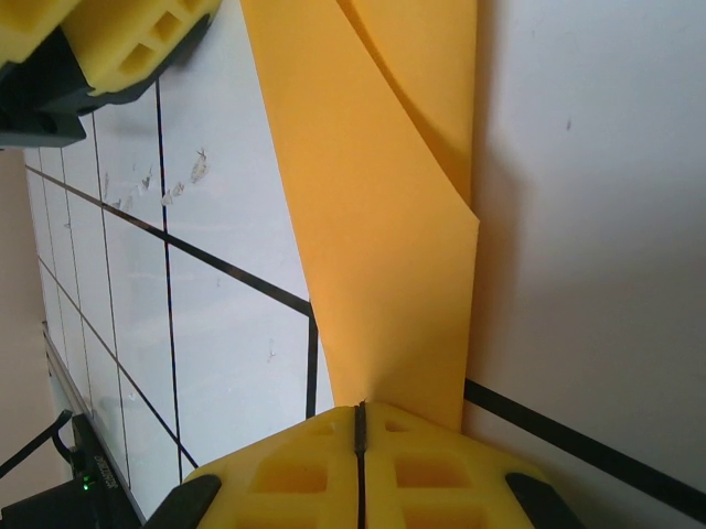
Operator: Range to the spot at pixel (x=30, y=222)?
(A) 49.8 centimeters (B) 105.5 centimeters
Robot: A
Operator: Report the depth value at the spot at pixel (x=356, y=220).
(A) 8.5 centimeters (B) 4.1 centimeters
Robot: A
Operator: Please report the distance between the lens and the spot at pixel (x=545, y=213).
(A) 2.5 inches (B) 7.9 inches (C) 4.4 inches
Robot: A
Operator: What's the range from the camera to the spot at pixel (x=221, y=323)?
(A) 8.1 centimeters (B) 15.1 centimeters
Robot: B
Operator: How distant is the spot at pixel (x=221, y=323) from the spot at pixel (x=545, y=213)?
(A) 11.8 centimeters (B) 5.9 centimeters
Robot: A
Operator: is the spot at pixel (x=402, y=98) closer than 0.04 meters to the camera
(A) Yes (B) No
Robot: B
